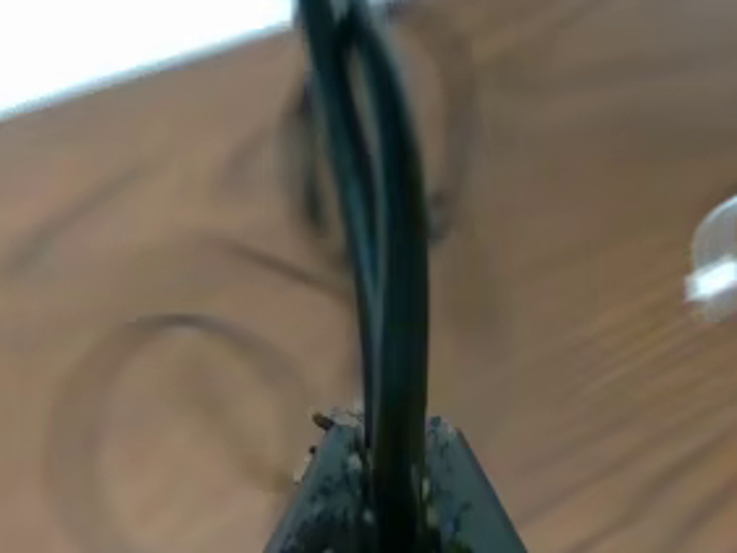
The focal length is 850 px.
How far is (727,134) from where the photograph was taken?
1.522 ft

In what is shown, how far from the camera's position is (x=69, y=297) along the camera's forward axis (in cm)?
48.8

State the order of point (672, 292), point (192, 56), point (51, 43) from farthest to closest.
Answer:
1. point (192, 56)
2. point (51, 43)
3. point (672, 292)

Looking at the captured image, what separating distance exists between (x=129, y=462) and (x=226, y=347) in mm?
77

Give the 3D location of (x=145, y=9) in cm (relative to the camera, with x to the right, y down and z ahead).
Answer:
(-12.5, -15.0, 46.8)

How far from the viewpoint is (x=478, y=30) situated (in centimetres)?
50.4

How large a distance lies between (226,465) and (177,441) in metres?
0.03

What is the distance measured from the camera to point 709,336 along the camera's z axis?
43.4 cm

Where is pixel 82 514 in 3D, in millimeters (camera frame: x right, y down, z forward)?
(-147, 122, 451)

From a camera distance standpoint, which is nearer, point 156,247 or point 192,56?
point 156,247

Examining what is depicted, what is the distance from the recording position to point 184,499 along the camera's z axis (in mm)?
446

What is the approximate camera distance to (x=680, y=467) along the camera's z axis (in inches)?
16.46

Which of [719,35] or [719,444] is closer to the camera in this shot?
[719,444]

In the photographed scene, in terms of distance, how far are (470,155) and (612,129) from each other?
8.1 cm

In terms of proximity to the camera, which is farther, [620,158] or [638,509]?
[620,158]

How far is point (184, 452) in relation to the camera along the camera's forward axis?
1.488 feet

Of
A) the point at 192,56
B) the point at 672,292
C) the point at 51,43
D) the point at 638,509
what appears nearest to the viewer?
the point at 638,509

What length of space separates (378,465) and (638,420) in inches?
14.55

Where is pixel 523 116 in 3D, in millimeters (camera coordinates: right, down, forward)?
(89, -93, 484)

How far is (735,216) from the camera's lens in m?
0.45

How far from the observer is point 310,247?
478 mm

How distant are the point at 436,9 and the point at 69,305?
279 mm

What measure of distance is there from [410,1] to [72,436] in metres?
0.32
